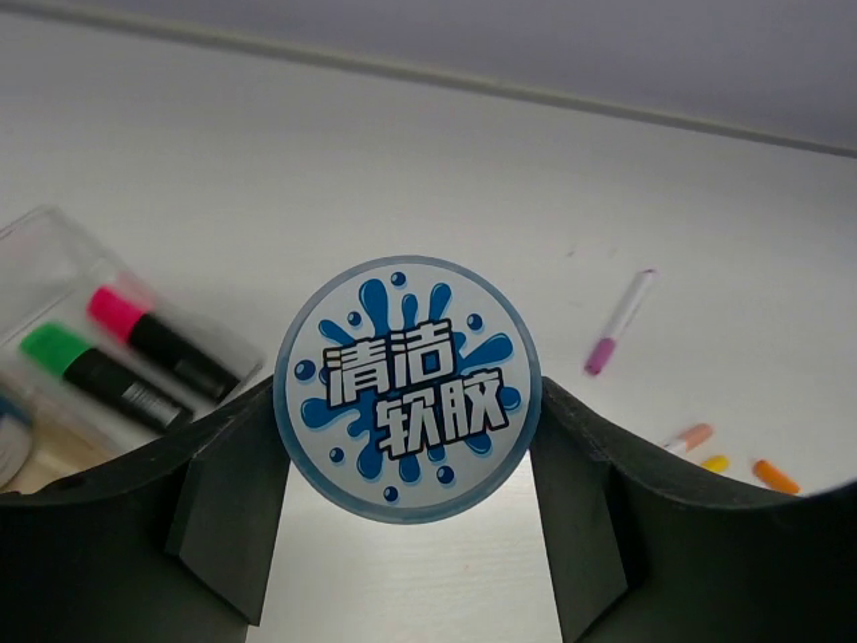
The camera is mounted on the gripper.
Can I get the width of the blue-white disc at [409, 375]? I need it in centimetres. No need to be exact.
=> 6 centimetres
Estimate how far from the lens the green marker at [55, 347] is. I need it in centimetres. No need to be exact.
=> 30 centimetres
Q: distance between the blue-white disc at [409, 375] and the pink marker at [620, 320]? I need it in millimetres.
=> 349 millimetres
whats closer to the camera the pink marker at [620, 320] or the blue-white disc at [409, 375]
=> the blue-white disc
